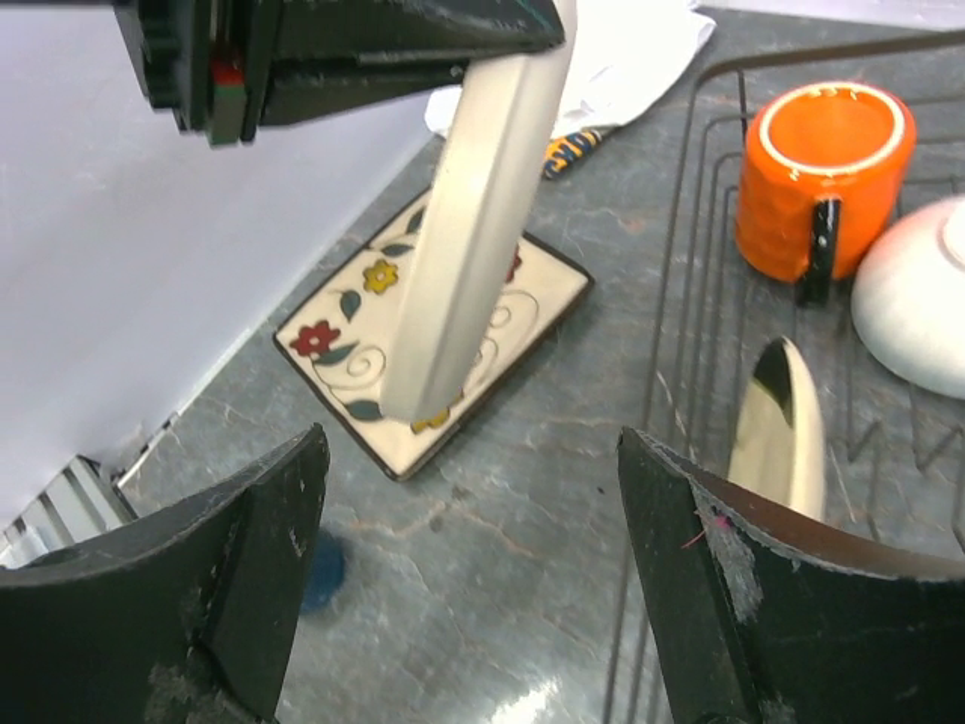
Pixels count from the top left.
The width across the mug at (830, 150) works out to 8.4 centimeters.
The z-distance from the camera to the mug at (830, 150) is 31.5 centimeters.
